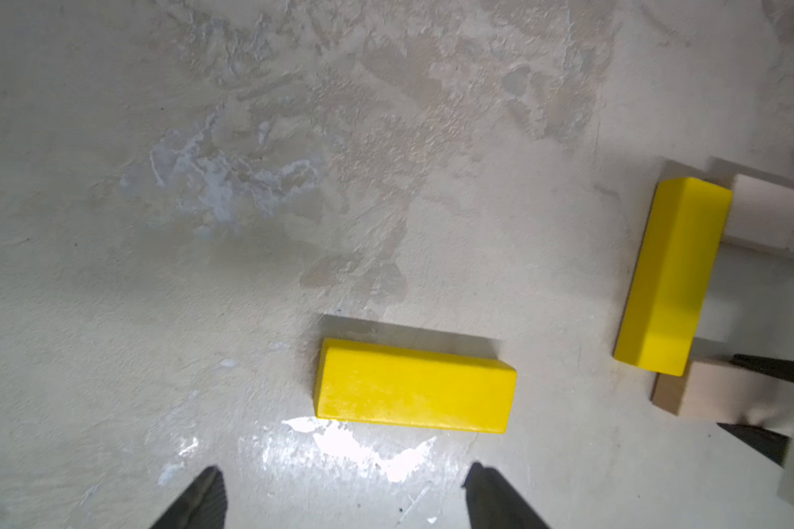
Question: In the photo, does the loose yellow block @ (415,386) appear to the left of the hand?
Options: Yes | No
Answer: No

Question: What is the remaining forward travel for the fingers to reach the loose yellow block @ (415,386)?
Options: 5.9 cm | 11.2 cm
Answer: 5.9 cm

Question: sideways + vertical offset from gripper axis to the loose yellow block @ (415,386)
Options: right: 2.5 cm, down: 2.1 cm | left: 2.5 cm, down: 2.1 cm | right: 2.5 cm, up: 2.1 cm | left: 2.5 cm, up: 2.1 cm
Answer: right: 2.5 cm, down: 2.1 cm

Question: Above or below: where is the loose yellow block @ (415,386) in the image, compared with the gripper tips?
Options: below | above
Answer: above

